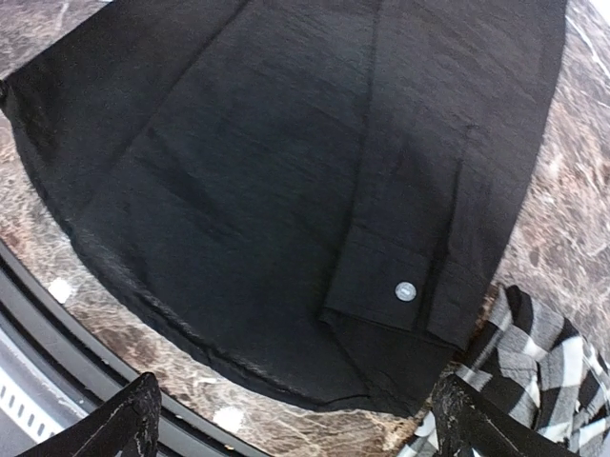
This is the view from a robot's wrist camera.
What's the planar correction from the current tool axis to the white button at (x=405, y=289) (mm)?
right: 68 mm, then down: 31 mm
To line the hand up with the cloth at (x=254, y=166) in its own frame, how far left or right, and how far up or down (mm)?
left: 26 mm, then up: 38 mm
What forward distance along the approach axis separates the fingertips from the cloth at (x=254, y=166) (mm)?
130 mm
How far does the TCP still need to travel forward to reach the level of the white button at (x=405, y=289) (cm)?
9.8 cm
